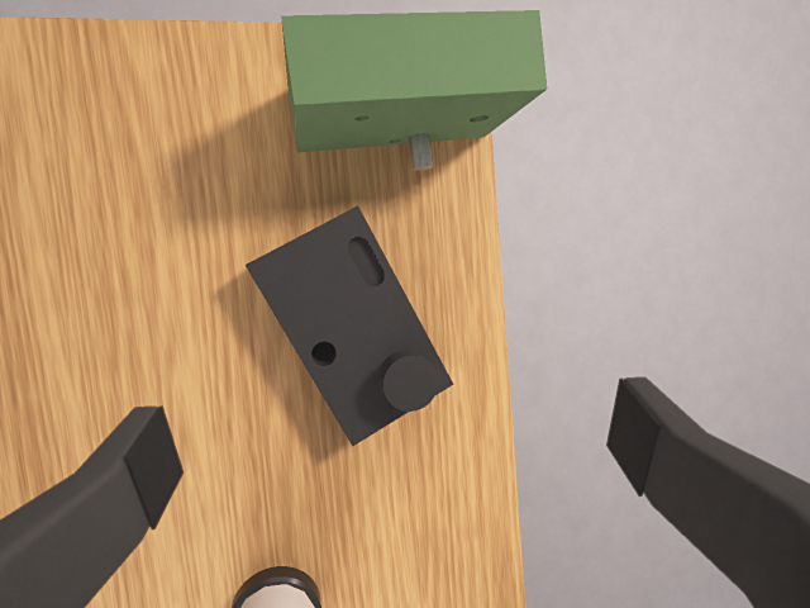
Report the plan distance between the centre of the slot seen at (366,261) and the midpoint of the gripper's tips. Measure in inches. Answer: 2.3 in
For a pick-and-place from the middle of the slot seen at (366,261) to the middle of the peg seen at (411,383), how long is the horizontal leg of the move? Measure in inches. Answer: 4.6 in
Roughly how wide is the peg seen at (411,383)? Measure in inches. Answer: 2.0 in
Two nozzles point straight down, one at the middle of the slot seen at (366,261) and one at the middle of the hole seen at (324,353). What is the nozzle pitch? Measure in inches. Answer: 3.7 in
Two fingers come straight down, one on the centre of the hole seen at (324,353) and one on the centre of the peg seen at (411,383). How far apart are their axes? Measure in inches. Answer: 3.2 in
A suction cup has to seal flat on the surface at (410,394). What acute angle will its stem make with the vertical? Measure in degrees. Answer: 0 deg
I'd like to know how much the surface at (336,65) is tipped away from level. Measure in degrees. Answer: 0 deg
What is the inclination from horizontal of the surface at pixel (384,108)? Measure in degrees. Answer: 90 deg
